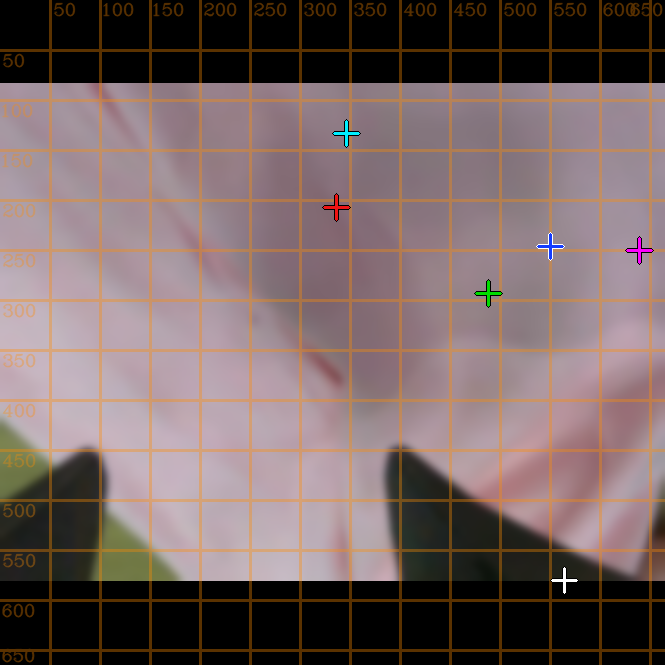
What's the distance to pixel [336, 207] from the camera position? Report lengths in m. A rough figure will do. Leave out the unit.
0.16
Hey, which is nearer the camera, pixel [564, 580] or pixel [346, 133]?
pixel [564, 580]
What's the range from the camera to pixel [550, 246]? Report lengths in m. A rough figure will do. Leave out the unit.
0.16
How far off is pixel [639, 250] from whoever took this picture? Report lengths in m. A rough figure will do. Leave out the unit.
0.15
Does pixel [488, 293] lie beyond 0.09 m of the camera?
Yes
